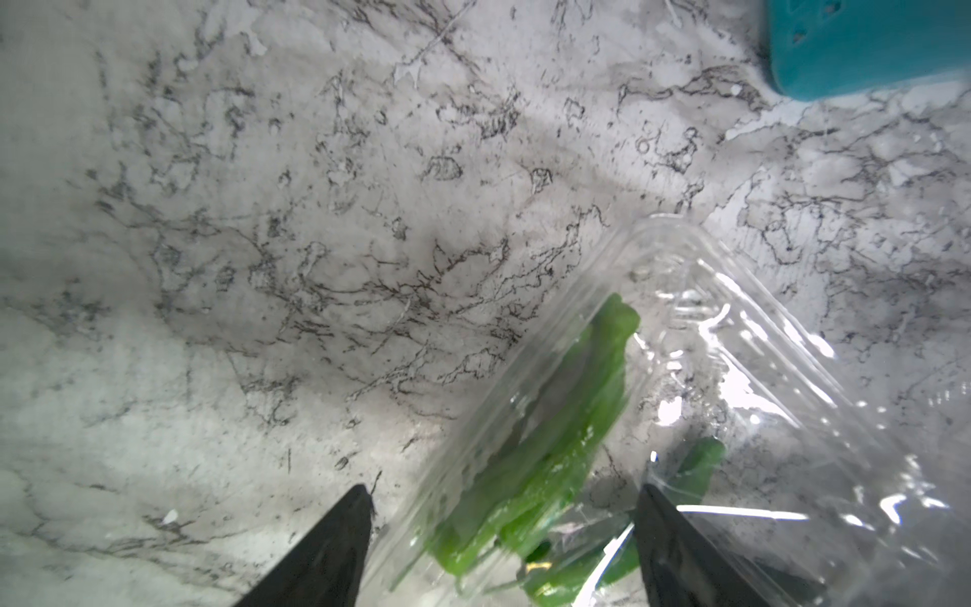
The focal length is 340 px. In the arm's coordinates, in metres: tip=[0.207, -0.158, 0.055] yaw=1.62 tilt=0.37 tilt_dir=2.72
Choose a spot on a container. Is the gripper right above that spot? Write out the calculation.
Container: at (784, 428)
Spot straight below the gripper: (473, 418)
Gap right in the picture ≈ 0.152 m
Gap up in the picture ≈ -0.016 m
Picture right, in the arm's axes = (cos(yaw), sin(yaw)) = (cos(1.62), sin(1.62)) = (-0.049, 0.999)
Picture up, in the arm's axes = (-sin(yaw), cos(yaw)) = (-0.999, -0.049)
Move = gap right × picture right + gap up × picture up = 0.152 × (-0.049, 0.999) + (-0.016) × (-0.999, -0.049) = (0.009, 0.153) m
New position = tip + move = (0.207, -0.158) + (0.009, 0.153) = (0.216, -0.005) m
Length of the move = √(0.009² + 0.153²) = 0.153 m
Lined up (within 0.02 m)? 0.153 ≥ 0.02, so no
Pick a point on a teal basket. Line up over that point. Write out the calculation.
Teal basket: at (844, 45)
Spot straight below the gripper: (473, 418)
Gap right in the picture ≈ 0.121 m
Gap up in the picture ≈ 0.128 m
Picture right, in the arm's axes = (cos(yaw), sin(yaw)) = (cos(1.62), sin(1.62)) = (-0.049, 0.999)
Picture up, in the arm's axes = (-sin(yaw), cos(yaw)) = (-0.999, -0.049)
Move = gap right × picture right + gap up × picture up = 0.121 × (-0.049, 0.999) + 0.128 × (-0.999, -0.049) = (-0.134, 0.115) m
New position = tip + move = (0.207, -0.158) + (-0.134, 0.115) = (0.073, -0.043) m
Length of the move = √((-0.134)² + 0.115²) = 0.177 m
Lined up before the move (within 0.02 m)? 0.177 ≥ 0.02, so no
